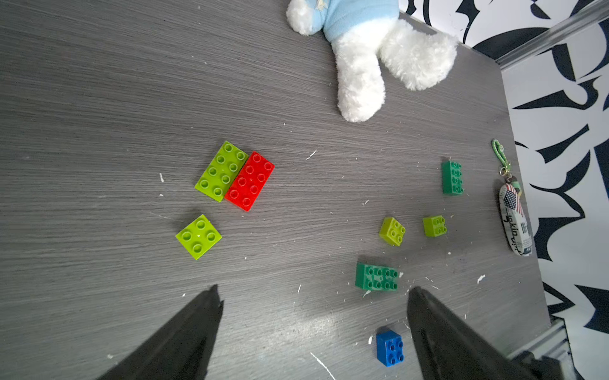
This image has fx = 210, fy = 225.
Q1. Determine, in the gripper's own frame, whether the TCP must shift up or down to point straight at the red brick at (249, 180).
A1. Down

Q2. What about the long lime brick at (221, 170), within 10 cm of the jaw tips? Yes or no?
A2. No

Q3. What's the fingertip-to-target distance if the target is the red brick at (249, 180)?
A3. 18.0 cm

